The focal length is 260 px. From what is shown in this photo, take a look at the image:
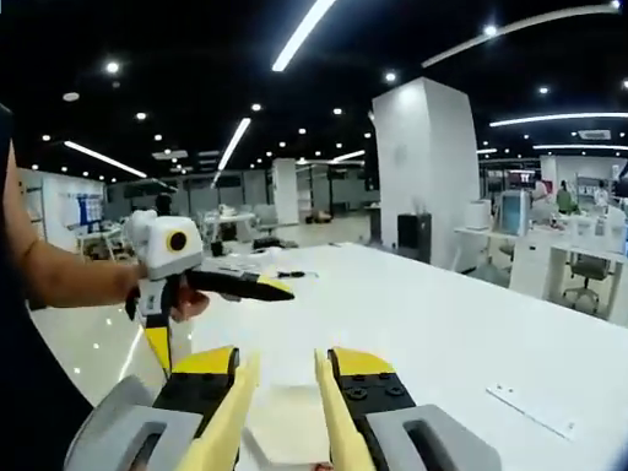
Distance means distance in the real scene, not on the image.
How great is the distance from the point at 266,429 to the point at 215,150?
18.943ft

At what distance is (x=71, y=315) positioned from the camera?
2.139 m

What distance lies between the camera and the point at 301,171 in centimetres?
560.0

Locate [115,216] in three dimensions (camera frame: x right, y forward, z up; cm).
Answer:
(-466.3, 484.8, 46.6)

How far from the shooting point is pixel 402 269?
131.6 cm

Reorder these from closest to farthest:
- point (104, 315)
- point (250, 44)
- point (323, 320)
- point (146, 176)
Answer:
point (323, 320)
point (250, 44)
point (104, 315)
point (146, 176)

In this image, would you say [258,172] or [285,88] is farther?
[258,172]

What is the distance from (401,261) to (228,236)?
4.496m

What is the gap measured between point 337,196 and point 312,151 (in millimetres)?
1126

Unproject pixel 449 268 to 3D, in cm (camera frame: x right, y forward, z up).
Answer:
(164.3, 281.5, -38.3)

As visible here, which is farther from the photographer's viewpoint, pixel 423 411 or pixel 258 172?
pixel 258 172

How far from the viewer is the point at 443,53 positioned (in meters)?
2.113

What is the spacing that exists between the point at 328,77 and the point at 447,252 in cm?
260.7

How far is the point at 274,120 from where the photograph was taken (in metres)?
4.264

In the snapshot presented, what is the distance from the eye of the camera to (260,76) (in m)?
2.761

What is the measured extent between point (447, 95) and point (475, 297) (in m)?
2.859

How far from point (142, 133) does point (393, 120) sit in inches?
164.30

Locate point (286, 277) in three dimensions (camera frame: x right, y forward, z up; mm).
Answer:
(-137, 1287, -213)

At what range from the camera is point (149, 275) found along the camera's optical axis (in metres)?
0.261

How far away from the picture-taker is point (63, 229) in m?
3.820

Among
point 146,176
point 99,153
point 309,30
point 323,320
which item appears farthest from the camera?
point 146,176

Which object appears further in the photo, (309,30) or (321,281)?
(309,30)

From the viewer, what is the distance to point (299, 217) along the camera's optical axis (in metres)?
5.730
